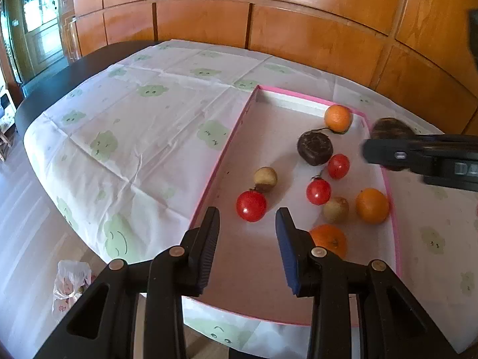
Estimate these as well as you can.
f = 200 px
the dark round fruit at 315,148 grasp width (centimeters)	4.5
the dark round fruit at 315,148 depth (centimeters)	22.6
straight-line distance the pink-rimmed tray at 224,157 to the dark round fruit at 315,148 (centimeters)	10.4
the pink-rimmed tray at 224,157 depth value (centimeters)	20.9
